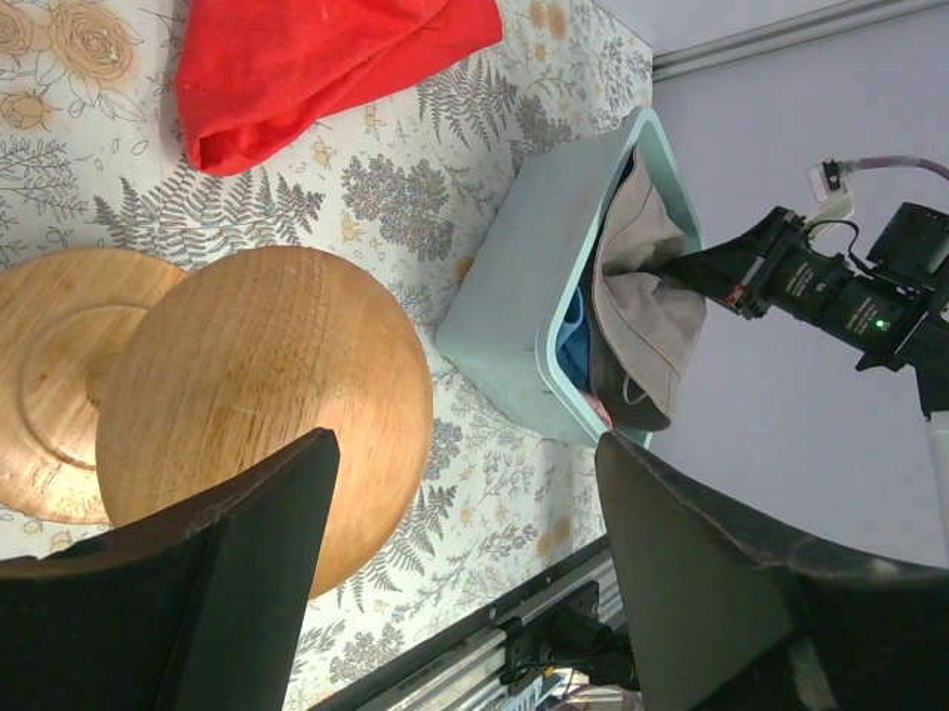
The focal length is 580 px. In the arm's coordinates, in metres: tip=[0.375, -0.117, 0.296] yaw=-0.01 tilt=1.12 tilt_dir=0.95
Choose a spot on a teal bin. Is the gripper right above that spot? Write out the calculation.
Teal bin: pixel (498, 329)
Where the gripper would land: (341, 417)
Offset right in the picture ≈ 0.265 m
Offset up in the picture ≈ 0.033 m
Picture right, in the arm's axes = (cos(yaw), sin(yaw)) = (cos(-0.01), sin(-0.01)) = (1.000, -0.010)
Picture up, in the arm's axes = (-sin(yaw), cos(yaw)) = (0.010, 1.000)
Move = offset right × picture right + offset up × picture up = 0.265 × (1.000, -0.010) + 0.033 × (0.010, 1.000) = (0.265, 0.030) m
New position = tip + move = (0.375, -0.117) + (0.265, 0.030) = (0.640, -0.087) m
Length of the move = √(0.265² + 0.030²) = 0.267 m
Lined up (within 0.02 m)? 0.267 ≥ 0.02, so no
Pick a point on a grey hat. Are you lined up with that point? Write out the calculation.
Grey hat: pixel (647, 325)
Where the gripper would land: (341, 417)
Offset right in the picture ≈ 0.387 m
Offset up in the picture ≈ 0.039 m
Picture right, in the arm's axes = (cos(yaw), sin(yaw)) = (cos(-0.01), sin(-0.01)) = (1.000, -0.010)
Picture up, in the arm's axes = (-sin(yaw), cos(yaw)) = (0.010, 1.000)
Move = offset right × picture right + offset up × picture up = 0.387 × (1.000, -0.010) + 0.039 × (0.010, 1.000) = (0.387, 0.035) m
New position = tip + move = (0.375, -0.117) + (0.387, 0.035) = (0.762, -0.082) m
Length of the move = √(0.387² + 0.035²) = 0.389 m
Lined up (within 0.02 m)? 0.389 ≥ 0.02, so no
